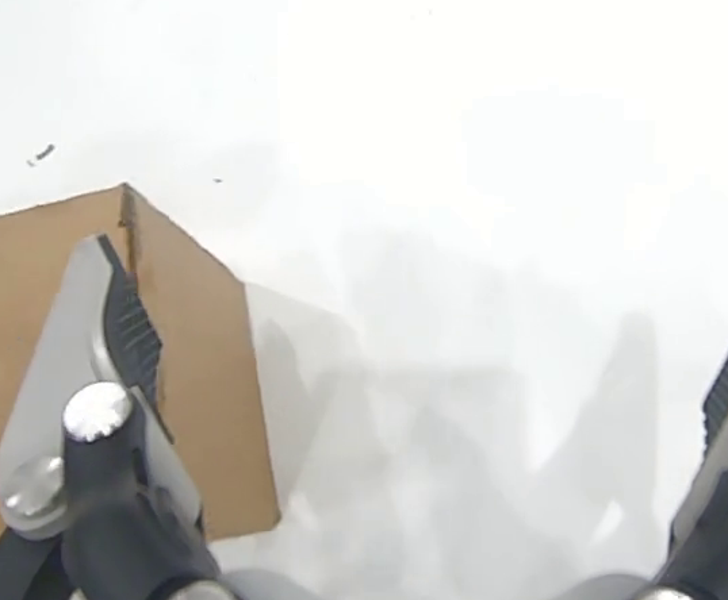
- How far does the spot at <30, 447> lie from the point of view of this shot? No need to be exact.
- Estimated at 3 inches.
- How far does the spot at <581, 230> lie from the point of view of this shot? No need to be exact.
- Estimated at 9 inches.
- How far does the spot at <636, 431> lie from the point of view of this shot? No need to be exact.
- Estimated at 8 inches.
- How far does the spot at <647, 268> lie from the point of view of this shot? No need to be exact.
- Estimated at 8 inches.
- How far does the spot at <313, 175> lie from the point of view of this shot? No need to be exact.
- Estimated at 10 inches.
- How far does the spot at <432, 311> lie from the point of view of this shot? No need to be exact.
- Estimated at 9 inches.
- What's the depth to the spot at <627, 446>? No need to be exact.
- 8 inches, roughly.
